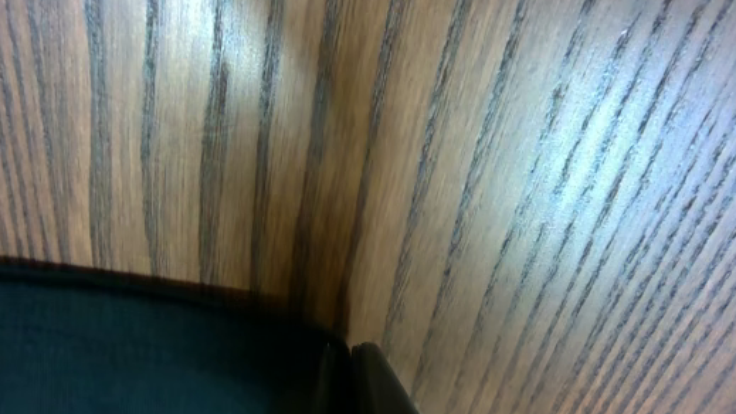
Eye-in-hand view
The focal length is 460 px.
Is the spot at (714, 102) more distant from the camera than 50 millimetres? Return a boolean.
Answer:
true
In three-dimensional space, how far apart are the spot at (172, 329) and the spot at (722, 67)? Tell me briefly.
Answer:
Around 118 millimetres, point to point.
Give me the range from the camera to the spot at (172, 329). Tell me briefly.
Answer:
Roughly 102 millimetres.
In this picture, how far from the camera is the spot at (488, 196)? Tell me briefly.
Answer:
90 millimetres, roughly.
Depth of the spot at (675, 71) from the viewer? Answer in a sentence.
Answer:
It's roughly 80 millimetres from the lens.
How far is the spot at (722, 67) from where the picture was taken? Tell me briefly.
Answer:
Depth: 80 millimetres.
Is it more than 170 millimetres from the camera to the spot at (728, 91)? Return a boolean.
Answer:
false
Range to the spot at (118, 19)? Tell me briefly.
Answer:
Around 74 millimetres.
